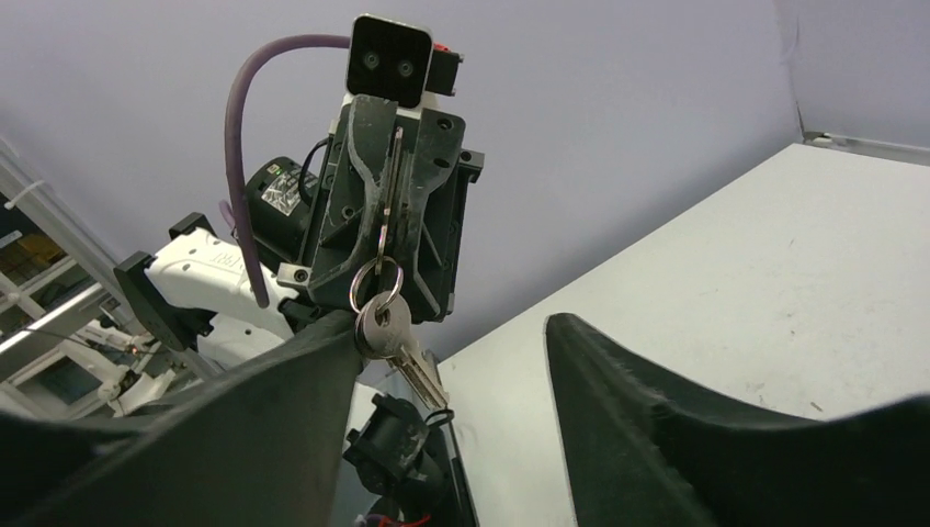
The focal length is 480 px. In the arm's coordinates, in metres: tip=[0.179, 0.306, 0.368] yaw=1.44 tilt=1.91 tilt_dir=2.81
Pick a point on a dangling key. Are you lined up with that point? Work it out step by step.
Dangling key: at (386, 328)
Where the gripper would land if it went straight down: below the image
Error right in the image ≈ -0.020 m
Error up in the image ≈ 0.002 m
Image right, in the arm's axes = (cos(yaw), sin(yaw)) = (cos(1.44), sin(1.44)) = (0.130, 0.991)
Image up, in the arm's axes = (-sin(yaw), cos(yaw)) = (-0.991, 0.130)
Move = error right · image right + error up · image up = -0.020 · (0.130, 0.991) + 0.002 · (-0.991, 0.130) = (-0.005, -0.020) m
New position = tip + move = (0.179, 0.306) + (-0.005, -0.020) = (0.174, 0.286) m
Distance to move = √((-0.005)² + (-0.020)²) = 0.021 m
Lined up (within 0.02 m)? 0.021 ≥ 0.02, so no
